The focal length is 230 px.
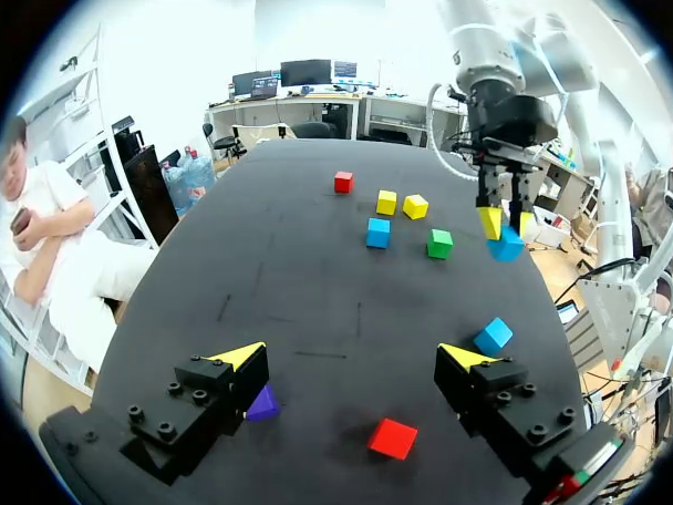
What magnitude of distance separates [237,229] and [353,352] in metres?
0.271

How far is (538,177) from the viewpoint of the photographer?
134.6 centimetres

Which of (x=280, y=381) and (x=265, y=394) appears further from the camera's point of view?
(x=280, y=381)

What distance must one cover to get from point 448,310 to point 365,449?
0.619 ft

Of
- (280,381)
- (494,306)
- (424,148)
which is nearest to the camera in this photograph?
(280,381)

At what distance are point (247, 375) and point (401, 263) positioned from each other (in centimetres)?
27.0

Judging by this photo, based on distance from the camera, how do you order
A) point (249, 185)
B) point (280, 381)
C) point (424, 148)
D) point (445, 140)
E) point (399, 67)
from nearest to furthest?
point (280, 381) → point (249, 185) → point (424, 148) → point (399, 67) → point (445, 140)

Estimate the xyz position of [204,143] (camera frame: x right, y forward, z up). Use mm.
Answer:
(-1275, 1795, 1048)

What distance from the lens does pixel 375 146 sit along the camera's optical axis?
0.662 meters

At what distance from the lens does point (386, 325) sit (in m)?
0.248

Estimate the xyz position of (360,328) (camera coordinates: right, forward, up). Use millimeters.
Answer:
(26, 245, -83)

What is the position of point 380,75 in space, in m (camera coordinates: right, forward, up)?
(0.474, 2.138, 2.095)

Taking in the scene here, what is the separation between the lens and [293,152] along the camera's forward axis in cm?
61.5

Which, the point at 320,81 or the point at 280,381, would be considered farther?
the point at 320,81

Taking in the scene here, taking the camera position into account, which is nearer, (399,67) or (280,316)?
(280,316)

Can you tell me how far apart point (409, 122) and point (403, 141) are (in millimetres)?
284

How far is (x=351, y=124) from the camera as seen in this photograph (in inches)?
86.52

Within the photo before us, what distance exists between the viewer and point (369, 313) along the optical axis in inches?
10.20

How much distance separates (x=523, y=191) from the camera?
20.2 cm

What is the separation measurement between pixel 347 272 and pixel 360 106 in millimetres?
2650

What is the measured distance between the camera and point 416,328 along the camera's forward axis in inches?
9.58

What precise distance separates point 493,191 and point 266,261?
298 millimetres

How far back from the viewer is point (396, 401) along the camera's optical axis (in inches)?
7.27
